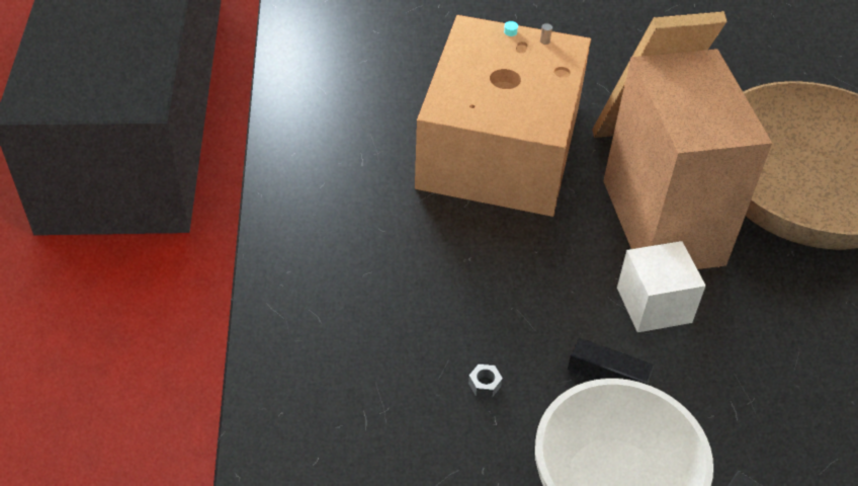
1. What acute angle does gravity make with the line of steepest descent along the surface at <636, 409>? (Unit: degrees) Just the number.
30
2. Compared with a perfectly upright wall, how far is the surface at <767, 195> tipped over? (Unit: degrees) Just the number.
90
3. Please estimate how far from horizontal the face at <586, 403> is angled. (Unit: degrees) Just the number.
67
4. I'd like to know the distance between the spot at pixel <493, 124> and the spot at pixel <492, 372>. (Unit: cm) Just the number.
19.0
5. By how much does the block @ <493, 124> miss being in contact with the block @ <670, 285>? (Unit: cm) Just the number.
8.2
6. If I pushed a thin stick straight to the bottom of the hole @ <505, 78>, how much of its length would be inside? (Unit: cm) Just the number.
1.3
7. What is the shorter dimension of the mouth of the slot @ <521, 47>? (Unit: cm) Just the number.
0.9
